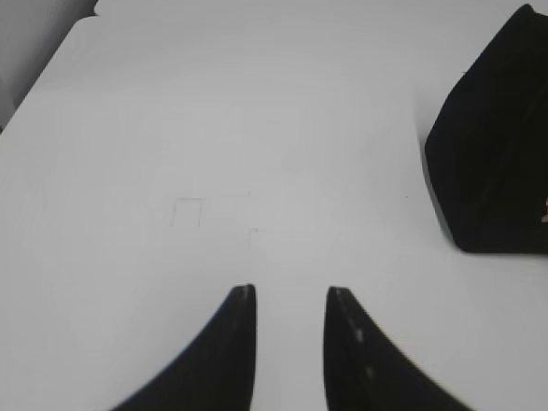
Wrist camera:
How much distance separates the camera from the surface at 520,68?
287 mm

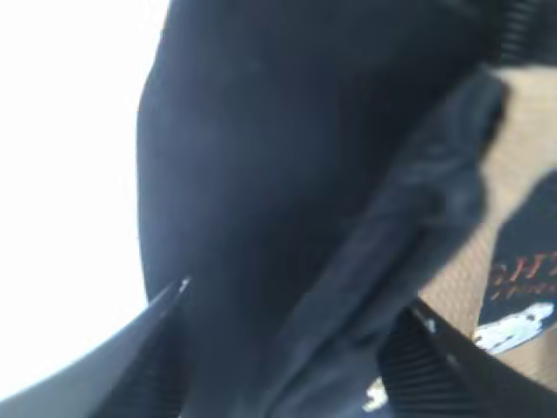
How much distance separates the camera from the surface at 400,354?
98 mm

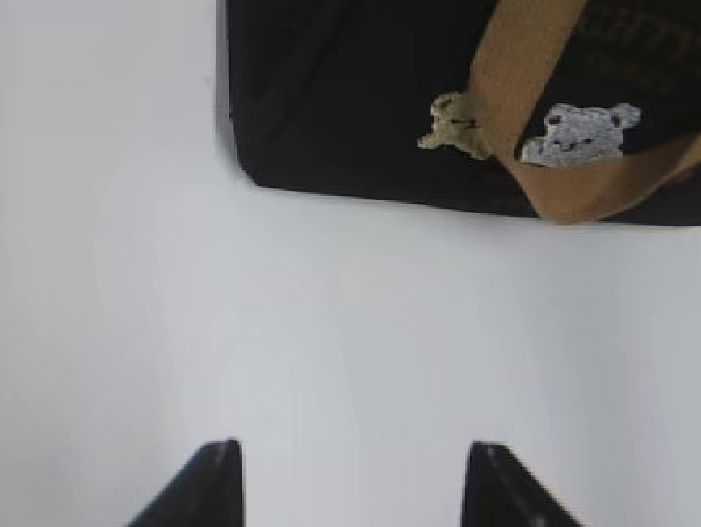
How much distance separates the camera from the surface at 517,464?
108 mm

